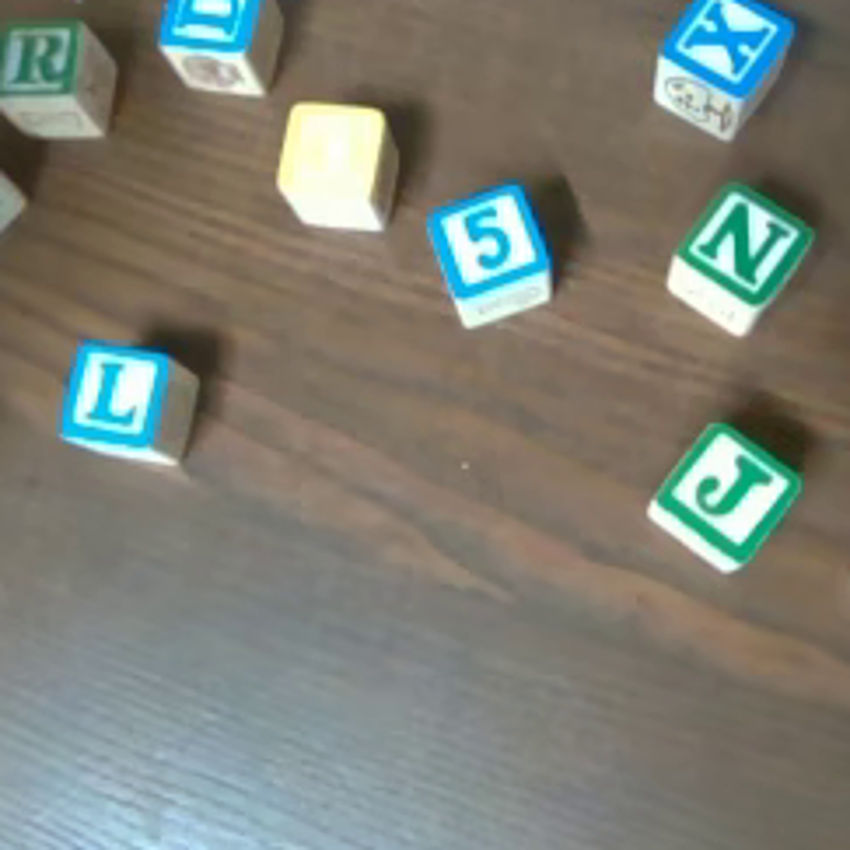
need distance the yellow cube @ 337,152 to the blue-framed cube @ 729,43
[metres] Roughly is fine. roughly 0.12 m
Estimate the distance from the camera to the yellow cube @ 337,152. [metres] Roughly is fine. roughly 0.35 m
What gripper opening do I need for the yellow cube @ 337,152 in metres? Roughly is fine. roughly 0.04 m
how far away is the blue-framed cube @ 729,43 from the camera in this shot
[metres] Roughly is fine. roughly 0.34 m
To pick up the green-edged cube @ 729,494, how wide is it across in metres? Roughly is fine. roughly 0.03 m
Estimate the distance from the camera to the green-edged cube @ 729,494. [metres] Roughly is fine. roughly 0.31 m
